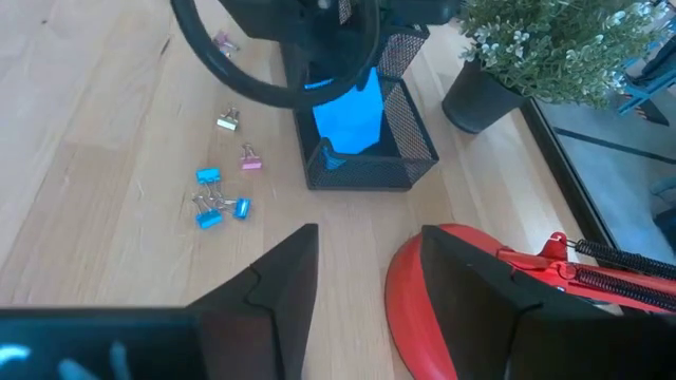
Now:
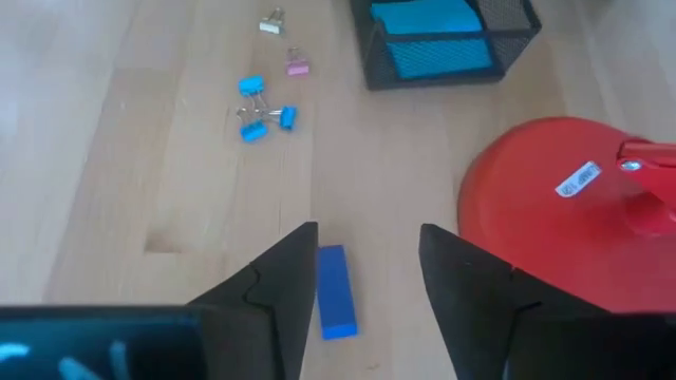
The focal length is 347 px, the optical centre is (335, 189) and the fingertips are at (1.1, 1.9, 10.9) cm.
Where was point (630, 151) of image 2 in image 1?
[502, 256]
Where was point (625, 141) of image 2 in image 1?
[499, 249]
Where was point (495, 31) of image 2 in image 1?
[407, 159]
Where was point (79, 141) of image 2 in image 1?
[10, 214]
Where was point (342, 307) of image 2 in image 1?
out of view
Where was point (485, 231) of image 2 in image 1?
[407, 312]
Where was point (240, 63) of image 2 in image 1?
[197, 153]
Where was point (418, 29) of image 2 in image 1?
[353, 150]
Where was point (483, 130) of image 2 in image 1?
[399, 230]
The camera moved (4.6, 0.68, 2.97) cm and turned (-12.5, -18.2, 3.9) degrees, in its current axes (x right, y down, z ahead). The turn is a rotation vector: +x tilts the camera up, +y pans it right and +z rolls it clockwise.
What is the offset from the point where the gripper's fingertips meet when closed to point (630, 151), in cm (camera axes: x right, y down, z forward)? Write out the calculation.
Match in image 1: (502, 256)
Lens distortion: small
Without the rotation = (502, 256) rotated by (12.5, 18.2, -3.9) degrees = (667, 167)
Parallax in x = 667 - 630 = 37 px
Pixels from centre = 667 - 335 = 332 px
Depth = (focal length * move right - pixels from centre * move ahead) / parallax = (347 * 4.6 - 332 * 2.97) / 37 = (1596.2 - 986.04) / 37 = 610.16 / 37 = 16.5 cm
Right of the camera ≈ 14.2 cm
Down from the camera ≈ -1.9 cm
From the fingertips = (right, down, depth) - fingertips = (14.2, -1.9, 16.5) - (1.1, 1.9, 10.9) = (13.1, -3.8, 5.6) cm
Would closing now pinch that exact spot? no
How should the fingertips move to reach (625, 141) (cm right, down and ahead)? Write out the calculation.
Match in image 1: (499, 249)
Lens distortion: small
Without the rotation = (499, 249) rotated by (12.5, 18.2, -3.9) degrees = (663, 159)
Parallax in x = 663 - 625 = 38 px
Pixels from centre = 663 - 335 = 328 px
Depth = (focal length * move right - pixels from centre * move ahead) / parallax = (347 * 4.6 - 328 * 2.97) / 38 = (1596.2 - 974.16) / 38 = 622.04 / 38 = 16.4 cm
Right of the camera ≈ 13.9 cm
Down from the camera ≈ -2.3 cm
From the fingertips = (right, down, depth) - fingertips = (13.9, -2.3, 16.4) - (1.1, 1.9, 10.9) = (12.8, -4.2, 5.5) cm
Would closing now pinch that exact spot? no
